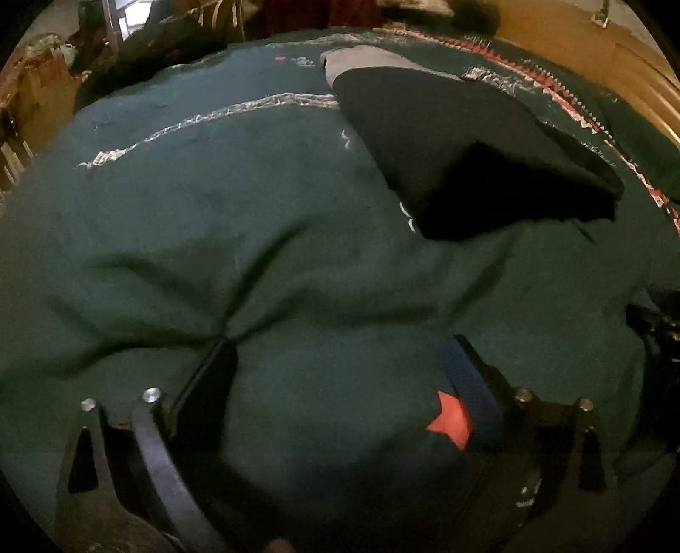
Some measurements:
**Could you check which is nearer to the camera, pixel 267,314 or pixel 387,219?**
pixel 267,314

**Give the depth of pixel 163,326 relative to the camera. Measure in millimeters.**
98

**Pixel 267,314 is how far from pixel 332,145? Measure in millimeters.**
130

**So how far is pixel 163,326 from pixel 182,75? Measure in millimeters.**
611

